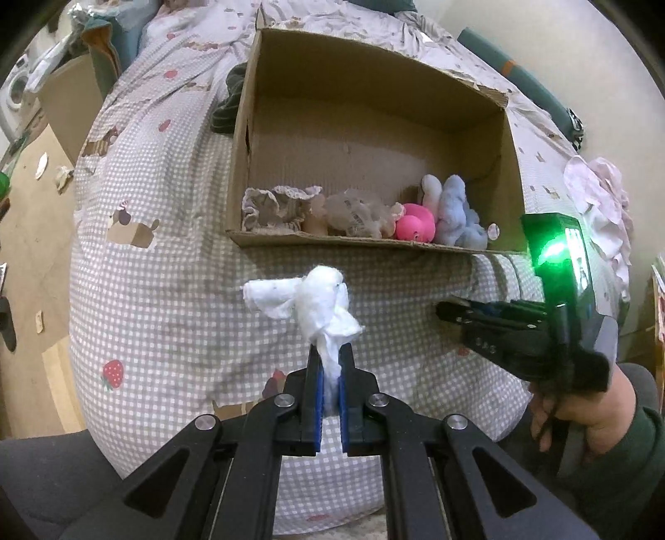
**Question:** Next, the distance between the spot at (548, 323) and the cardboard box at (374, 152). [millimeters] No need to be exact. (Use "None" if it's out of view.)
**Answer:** 244

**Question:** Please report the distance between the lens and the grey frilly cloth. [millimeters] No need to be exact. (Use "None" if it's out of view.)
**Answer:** 197

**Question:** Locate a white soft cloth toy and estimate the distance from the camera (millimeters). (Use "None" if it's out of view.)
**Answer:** (316, 303), 102 millimetres

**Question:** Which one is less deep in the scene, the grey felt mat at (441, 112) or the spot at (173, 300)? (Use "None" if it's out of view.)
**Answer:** None

